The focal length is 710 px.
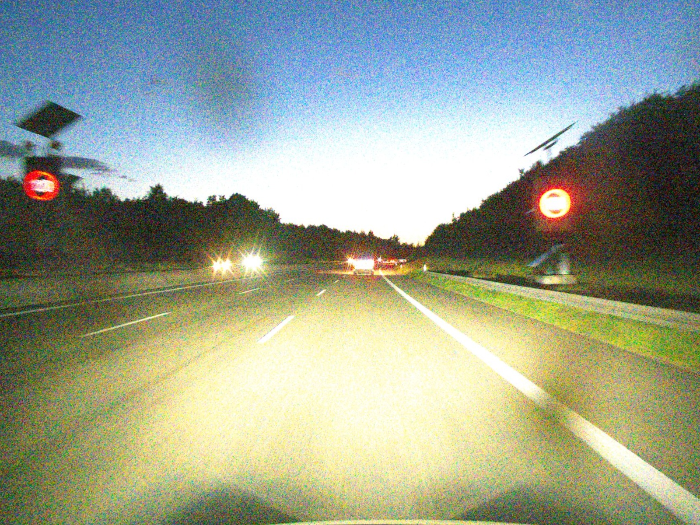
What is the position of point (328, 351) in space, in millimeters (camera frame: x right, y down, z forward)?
(-364, 1438, 12084)

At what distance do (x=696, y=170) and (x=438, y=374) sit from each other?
25.6 metres

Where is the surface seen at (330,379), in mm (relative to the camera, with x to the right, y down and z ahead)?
(-246, 1442, 9139)

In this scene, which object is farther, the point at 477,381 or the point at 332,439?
the point at 477,381

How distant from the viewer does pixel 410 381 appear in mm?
9025

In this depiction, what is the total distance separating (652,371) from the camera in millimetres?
10043

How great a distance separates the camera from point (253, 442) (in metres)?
6.01

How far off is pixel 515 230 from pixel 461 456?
184 ft

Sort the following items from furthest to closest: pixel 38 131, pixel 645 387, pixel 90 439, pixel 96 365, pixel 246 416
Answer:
1. pixel 38 131
2. pixel 96 365
3. pixel 645 387
4. pixel 246 416
5. pixel 90 439

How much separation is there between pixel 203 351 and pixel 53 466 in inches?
258

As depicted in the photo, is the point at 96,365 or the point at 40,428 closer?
the point at 40,428

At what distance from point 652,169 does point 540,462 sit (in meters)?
41.4

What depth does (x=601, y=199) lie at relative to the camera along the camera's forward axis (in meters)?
45.1

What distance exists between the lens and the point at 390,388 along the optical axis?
8.54 meters

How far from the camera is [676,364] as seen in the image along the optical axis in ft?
35.6

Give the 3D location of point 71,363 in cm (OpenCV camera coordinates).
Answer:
(-403, 139, 1036)

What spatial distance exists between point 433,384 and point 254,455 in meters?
3.56

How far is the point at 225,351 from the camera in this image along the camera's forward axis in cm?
1186

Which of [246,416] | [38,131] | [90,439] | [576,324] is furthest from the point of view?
[38,131]

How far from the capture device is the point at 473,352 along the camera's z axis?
12.1 metres

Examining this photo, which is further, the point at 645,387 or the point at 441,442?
the point at 645,387

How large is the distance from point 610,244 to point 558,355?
762 inches

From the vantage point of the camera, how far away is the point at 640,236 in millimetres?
28033
